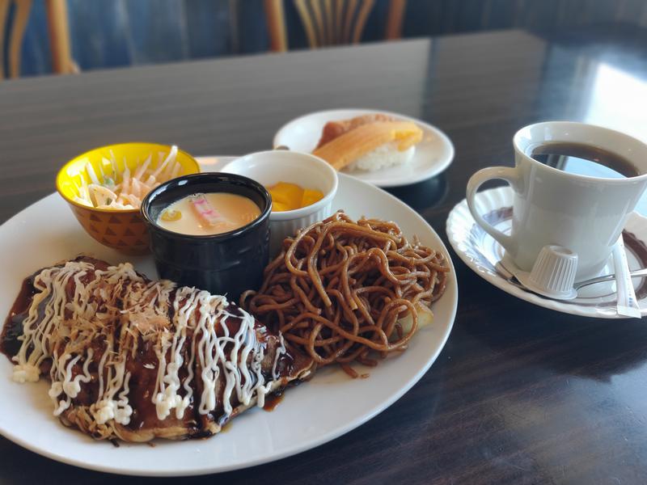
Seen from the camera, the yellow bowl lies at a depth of 48.0 centimetres.
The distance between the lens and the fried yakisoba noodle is 44.7 centimetres.
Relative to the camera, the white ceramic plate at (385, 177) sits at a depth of 62.6 centimetres.
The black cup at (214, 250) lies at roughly 43.4 centimetres from the camera.
